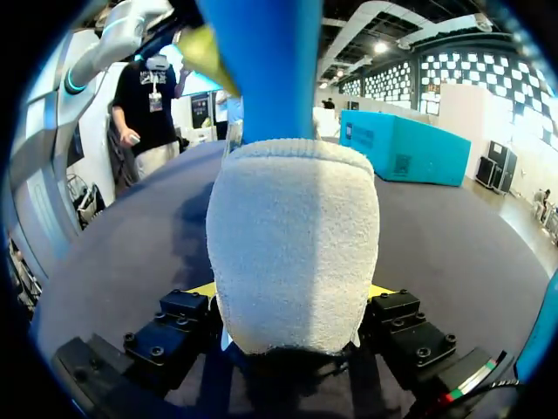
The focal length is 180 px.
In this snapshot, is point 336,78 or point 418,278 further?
point 336,78

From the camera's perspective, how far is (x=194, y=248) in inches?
7.15

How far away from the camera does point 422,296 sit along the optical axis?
0.12 meters

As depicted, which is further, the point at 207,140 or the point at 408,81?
the point at 408,81

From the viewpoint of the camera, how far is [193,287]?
138mm

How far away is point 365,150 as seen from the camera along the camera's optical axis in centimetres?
42.6

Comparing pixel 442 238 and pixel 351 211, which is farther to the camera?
pixel 442 238

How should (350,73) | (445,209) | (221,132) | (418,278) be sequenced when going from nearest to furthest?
(418,278) → (445,209) → (221,132) → (350,73)

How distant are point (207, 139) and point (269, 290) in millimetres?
4289

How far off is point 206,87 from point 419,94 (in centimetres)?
659.2

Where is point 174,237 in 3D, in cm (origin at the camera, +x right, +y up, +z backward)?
(-14.6, -2.9, -19.6)

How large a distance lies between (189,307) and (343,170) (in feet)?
0.26

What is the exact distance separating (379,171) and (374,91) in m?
7.73

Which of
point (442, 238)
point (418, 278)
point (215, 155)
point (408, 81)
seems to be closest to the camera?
point (418, 278)

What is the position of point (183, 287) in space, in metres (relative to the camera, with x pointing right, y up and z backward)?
(-0.098, -0.066, -0.137)

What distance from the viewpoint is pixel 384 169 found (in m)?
0.35

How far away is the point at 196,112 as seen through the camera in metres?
3.69

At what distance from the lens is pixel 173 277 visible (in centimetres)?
14.5

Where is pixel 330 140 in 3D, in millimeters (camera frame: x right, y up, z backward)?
(174, 328, -749)

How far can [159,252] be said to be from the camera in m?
0.17

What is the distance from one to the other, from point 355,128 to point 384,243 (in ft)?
1.34

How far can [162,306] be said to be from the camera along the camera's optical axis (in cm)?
6.1

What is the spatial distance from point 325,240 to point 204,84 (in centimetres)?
195.6
